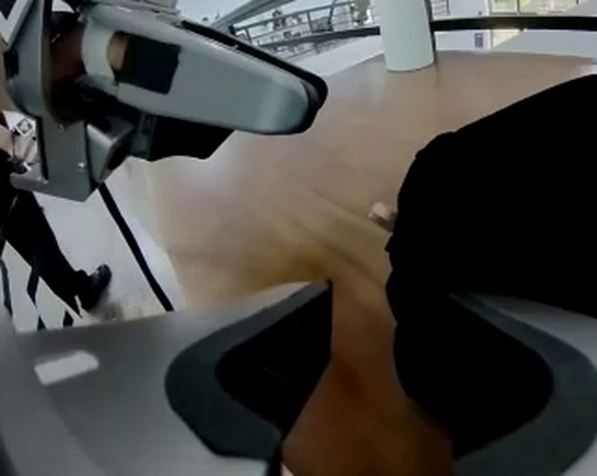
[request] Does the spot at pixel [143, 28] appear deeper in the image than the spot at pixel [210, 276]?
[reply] No.
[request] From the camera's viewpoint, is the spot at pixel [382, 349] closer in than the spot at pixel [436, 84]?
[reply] Yes.
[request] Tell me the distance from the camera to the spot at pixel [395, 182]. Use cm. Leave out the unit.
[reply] 21.5
